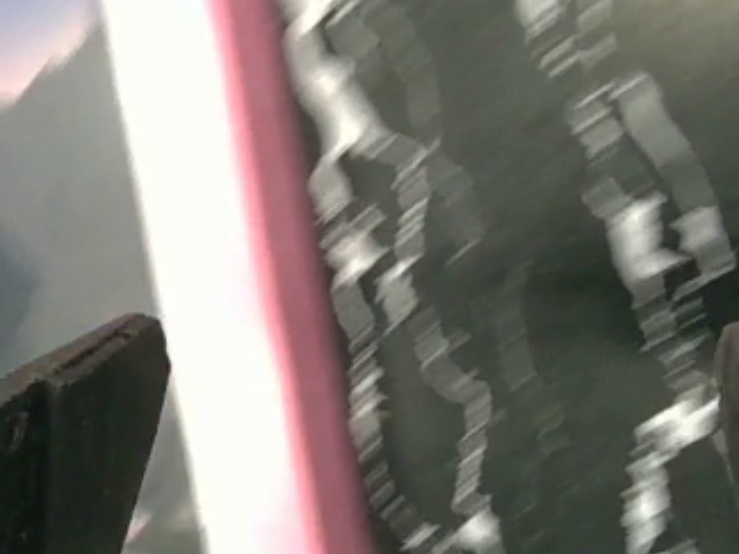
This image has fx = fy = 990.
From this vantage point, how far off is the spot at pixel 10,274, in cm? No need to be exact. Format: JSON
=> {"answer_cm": 27}
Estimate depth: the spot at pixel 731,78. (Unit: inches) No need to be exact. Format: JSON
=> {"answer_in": 7}
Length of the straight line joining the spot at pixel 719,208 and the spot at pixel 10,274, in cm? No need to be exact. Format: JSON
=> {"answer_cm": 18}
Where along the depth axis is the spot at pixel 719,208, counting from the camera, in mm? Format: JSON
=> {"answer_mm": 187}
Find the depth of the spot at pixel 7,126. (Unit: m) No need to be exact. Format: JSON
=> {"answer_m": 0.26}
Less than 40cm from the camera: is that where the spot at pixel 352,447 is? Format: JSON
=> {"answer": true}
